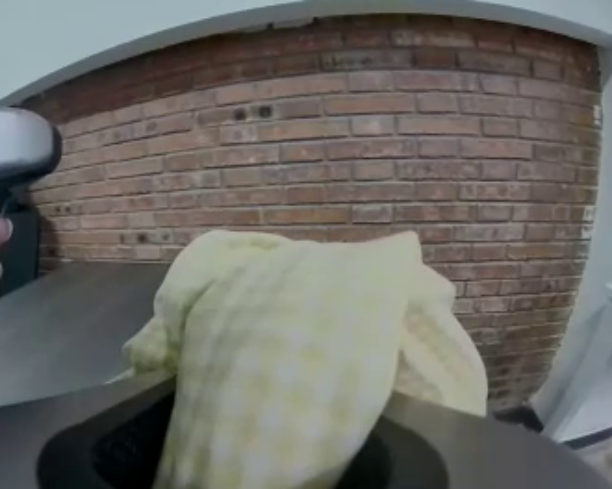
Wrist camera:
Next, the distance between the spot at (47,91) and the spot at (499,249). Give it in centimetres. 157.8
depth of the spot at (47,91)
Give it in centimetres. 65.5
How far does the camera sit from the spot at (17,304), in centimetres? 52.1
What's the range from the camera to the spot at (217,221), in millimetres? 784
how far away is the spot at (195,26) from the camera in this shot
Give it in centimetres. 52.1
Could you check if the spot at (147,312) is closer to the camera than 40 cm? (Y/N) N
